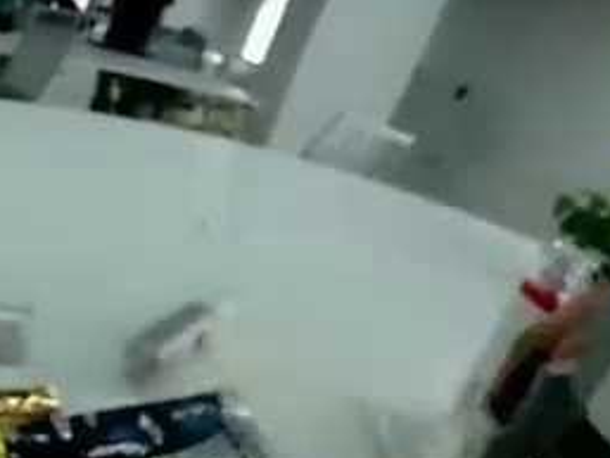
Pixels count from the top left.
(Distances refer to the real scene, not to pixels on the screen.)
Prompt: distance the spot at (445, 72) and the spot at (492, 65)
Response: 0.5 meters

Prompt: distance the spot at (414, 96) and the spot at (459, 350)
Response: 3.7 meters

Prompt: distance the spot at (5, 328) and the spot at (112, 452)
Response: 0.1 meters

Prompt: Now determine: the spot at (492, 65) or the spot at (312, 145), which is farther from the camera?
Response: the spot at (492, 65)

Prompt: Could you estimate how far the spot at (414, 96) is from the camera?
Response: 3.9 meters

